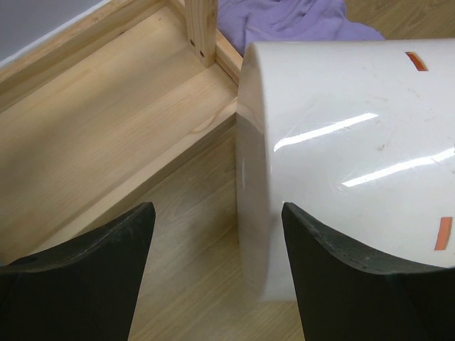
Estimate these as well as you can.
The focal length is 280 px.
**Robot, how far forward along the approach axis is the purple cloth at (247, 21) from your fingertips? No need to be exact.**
36cm

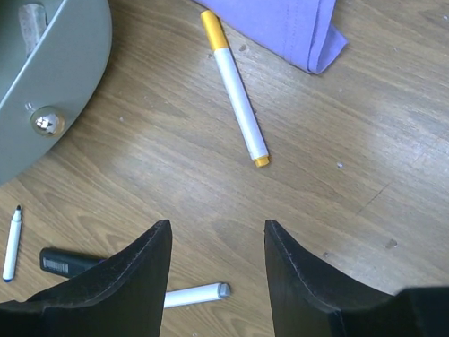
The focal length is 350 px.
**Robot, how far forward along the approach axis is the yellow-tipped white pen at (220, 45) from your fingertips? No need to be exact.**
16cm

